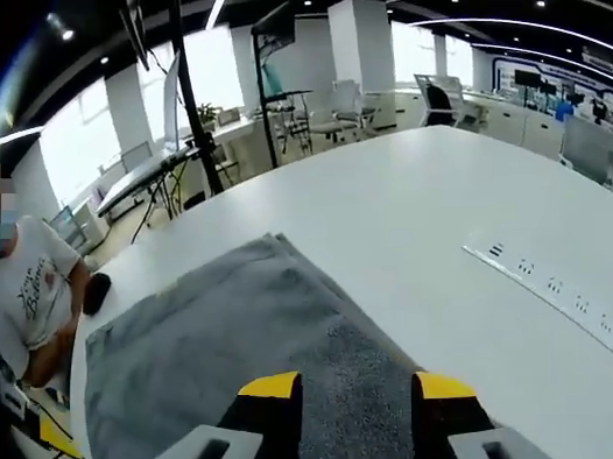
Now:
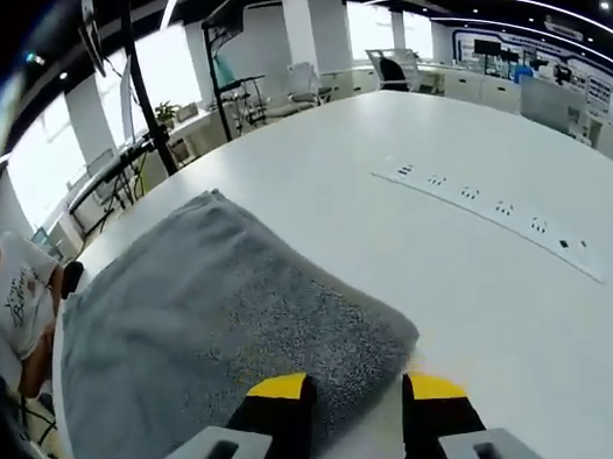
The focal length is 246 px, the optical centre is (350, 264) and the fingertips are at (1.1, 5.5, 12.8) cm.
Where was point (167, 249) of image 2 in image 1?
[222, 299]
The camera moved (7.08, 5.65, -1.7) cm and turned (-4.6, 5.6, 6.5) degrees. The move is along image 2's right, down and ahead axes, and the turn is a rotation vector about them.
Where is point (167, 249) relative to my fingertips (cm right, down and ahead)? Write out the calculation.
In image 1: (222, 299)
Lens distortion: too large to triangulate
Depth ≈ 23.7 cm
Right of the camera ≈ -22.3 cm
Down from the camera ≈ -1.8 cm
Offset = (right, down, depth) − fingertips = (-22.3, -1.8, 23.7) − (1.1, 5.5, 12.8) = (-23.4, -7.3, 10.9) cm
Between the fingers? no
